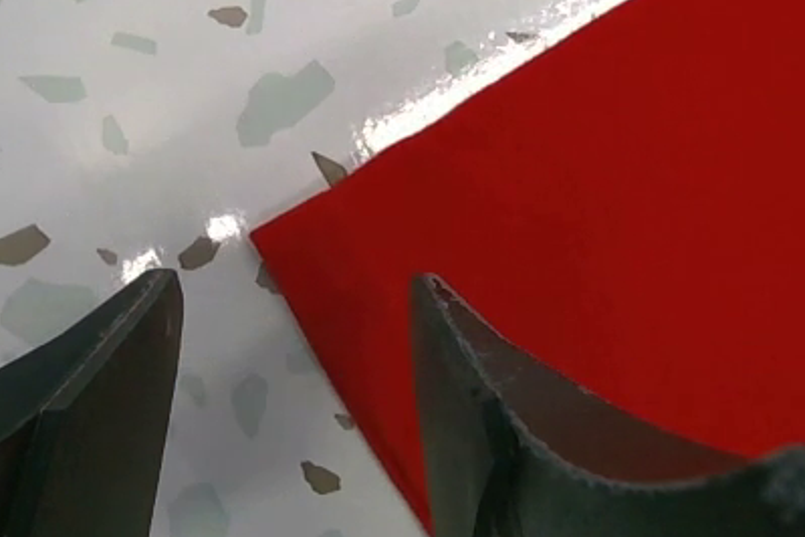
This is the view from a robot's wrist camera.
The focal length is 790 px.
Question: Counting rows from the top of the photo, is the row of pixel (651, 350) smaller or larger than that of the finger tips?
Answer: The row number is larger for pixel (651, 350).

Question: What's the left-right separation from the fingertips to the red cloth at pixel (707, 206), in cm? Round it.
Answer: Best guess: 10 cm to the right.

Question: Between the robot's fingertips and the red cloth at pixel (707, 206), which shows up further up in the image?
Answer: In the image, the red cloth at pixel (707, 206) appears further up.

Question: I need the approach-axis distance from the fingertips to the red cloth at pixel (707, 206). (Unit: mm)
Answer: Estimated 36 mm.

